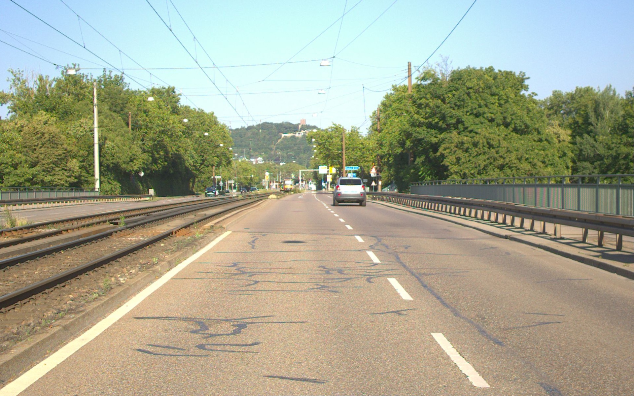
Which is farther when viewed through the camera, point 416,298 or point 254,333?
point 416,298

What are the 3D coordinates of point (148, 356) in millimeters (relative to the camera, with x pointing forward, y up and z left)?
(9767, -1399, 1439)

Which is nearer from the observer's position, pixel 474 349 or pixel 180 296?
pixel 474 349

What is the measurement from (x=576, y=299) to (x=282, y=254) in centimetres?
872

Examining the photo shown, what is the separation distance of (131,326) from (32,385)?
3308 mm

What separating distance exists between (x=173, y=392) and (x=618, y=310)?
270 inches

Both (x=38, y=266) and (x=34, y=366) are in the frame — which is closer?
(x=34, y=366)

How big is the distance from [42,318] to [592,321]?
5767 millimetres

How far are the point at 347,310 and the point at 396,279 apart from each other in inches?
156

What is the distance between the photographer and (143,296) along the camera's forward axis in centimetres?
1457

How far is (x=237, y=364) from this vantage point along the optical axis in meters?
9.41

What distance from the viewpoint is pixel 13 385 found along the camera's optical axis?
8329mm

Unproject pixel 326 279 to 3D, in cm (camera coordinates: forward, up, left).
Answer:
(1710, -128, -18)

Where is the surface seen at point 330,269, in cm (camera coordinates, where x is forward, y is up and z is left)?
(1871, -124, -26)

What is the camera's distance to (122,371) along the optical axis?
8.99m

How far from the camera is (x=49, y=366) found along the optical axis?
30.1 ft

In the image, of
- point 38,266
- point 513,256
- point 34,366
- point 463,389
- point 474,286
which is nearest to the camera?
point 463,389

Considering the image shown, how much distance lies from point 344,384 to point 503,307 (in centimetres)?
540

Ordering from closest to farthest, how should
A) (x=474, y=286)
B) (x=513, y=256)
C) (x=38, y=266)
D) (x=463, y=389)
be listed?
(x=463, y=389) → (x=474, y=286) → (x=38, y=266) → (x=513, y=256)

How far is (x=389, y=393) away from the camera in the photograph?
8115 millimetres

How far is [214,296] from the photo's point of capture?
48.1 ft

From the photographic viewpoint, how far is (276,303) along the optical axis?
13856 millimetres

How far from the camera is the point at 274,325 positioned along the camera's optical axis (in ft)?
38.9
